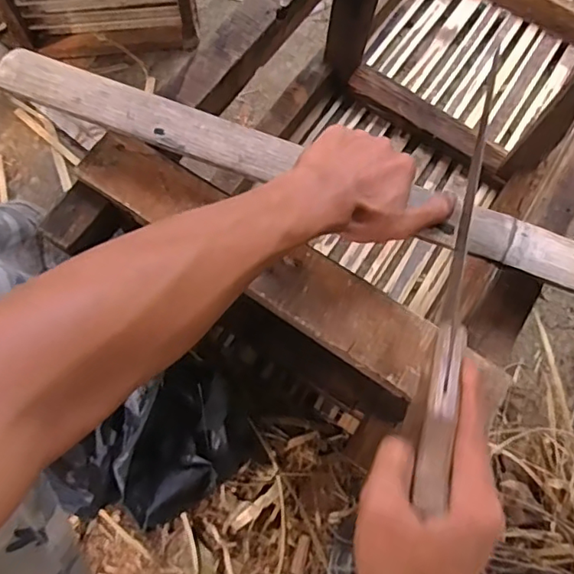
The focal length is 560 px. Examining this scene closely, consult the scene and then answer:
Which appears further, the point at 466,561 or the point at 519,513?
the point at 519,513

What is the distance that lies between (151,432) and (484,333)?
0.396 metres

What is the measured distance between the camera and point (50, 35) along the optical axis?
0.932 m

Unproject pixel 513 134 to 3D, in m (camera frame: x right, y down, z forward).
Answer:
(0.387, -0.263, 0.924)

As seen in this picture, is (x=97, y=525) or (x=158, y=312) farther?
(x=97, y=525)

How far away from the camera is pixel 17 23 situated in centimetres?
87.7

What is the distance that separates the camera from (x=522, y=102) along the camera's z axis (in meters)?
0.931

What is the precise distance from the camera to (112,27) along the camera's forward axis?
933 mm

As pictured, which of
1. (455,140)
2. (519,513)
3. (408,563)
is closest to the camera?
(408,563)

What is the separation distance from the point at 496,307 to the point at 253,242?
0.900ft

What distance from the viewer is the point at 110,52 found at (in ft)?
3.094

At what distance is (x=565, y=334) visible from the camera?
0.850 meters

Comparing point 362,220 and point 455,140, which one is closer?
point 362,220

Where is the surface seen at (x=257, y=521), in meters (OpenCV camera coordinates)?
(-0.038, 0.298, 0.766)

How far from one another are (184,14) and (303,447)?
0.698 metres

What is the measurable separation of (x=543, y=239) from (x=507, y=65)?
0.655 metres

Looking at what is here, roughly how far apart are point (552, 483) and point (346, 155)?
0.557 metres

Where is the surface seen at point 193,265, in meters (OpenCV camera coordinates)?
(-0.048, -0.012, 0.289)

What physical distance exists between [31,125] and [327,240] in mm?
527

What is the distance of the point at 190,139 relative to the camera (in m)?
0.454

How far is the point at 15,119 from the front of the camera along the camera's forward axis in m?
0.912

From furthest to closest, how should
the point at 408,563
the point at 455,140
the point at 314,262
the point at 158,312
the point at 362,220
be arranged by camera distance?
the point at 455,140 > the point at 314,262 > the point at 362,220 > the point at 408,563 > the point at 158,312

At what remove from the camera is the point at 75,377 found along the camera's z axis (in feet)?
0.792
